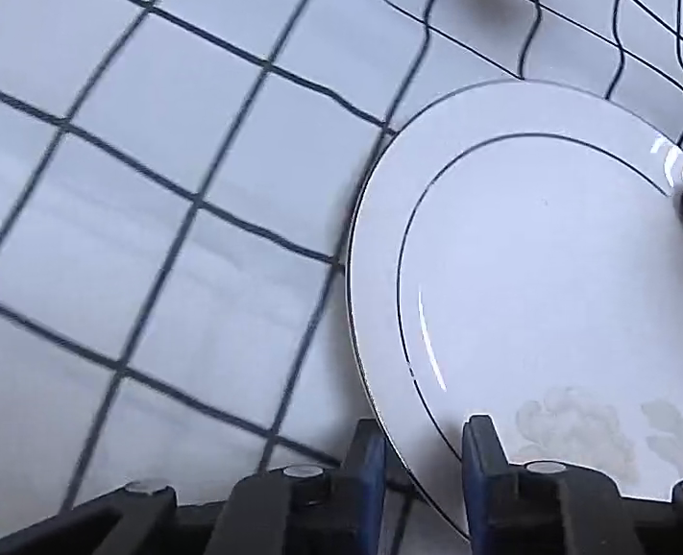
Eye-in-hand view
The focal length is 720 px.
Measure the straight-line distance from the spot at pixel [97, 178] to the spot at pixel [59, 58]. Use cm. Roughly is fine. about 4 cm
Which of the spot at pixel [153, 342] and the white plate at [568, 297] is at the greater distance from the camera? the white plate at [568, 297]
